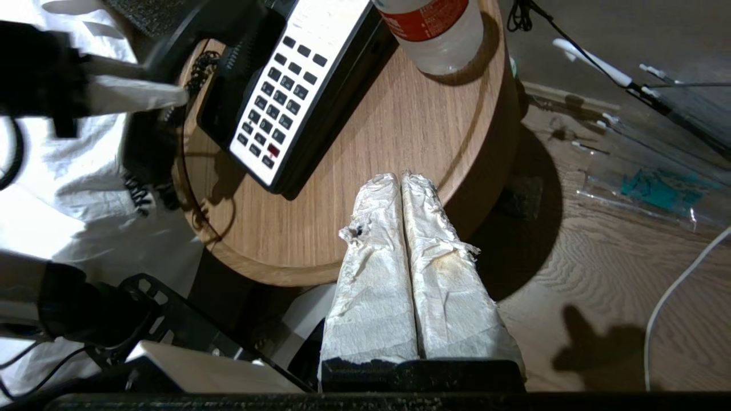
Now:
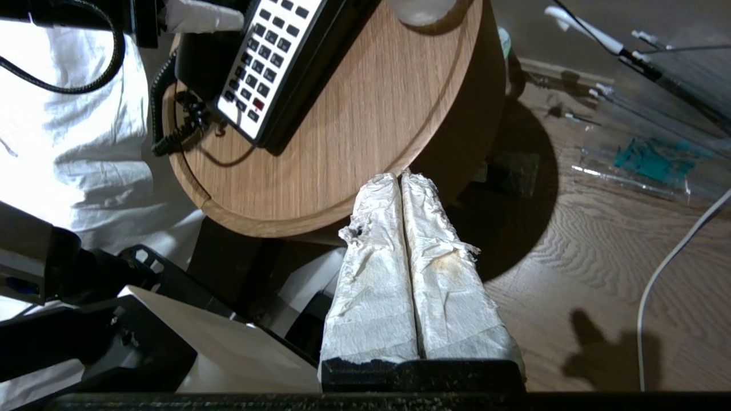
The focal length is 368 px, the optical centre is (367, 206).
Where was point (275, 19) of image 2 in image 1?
[291, 65]
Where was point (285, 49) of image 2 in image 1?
[302, 96]
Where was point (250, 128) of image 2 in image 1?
[265, 174]
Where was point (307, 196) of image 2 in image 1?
[323, 244]
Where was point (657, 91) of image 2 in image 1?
[663, 122]
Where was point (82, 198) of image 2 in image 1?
[83, 229]
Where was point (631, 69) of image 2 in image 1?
[639, 101]
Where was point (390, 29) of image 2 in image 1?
[408, 77]
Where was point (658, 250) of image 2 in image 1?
[663, 276]
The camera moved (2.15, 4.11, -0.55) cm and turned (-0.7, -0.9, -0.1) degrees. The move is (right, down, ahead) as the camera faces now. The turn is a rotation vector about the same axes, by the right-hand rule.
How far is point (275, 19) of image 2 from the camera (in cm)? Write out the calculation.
In image 1: (291, 65)
Lens distortion: small
With the camera's turn undone = (291, 65) rotated by (0.7, 0.9, 0.1) degrees = (297, 60)
Shift in y = 60 - 19 = 41 px
Pixels from centre = 60 - 206 = -146 px
Depth = (focal length · move down - pixels from centre · move ahead) / shift = (368 · 4.11 - (-146) · (-0.55)) / 41 = (1512.48 - 80.3) / 41 = 1432.18 / 41 = 34.9 cm
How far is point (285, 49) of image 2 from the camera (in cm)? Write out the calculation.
In image 1: (302, 96)
Lens distortion: small
With the camera's turn undone = (302, 96) rotated by (0.7, 0.9, 0.1) degrees = (308, 91)
Shift in y = 91 - 49 = 42 px
Pixels from centre = 91 - 206 = -115 px
Depth = (focal length · move down - pixels from centre · move ahead) / shift = (368 · 4.11 - (-115) · (-0.55)) / 42 = (1512.48 - 63.25) / 42 = 1449.23 / 42 = 34.5 cm
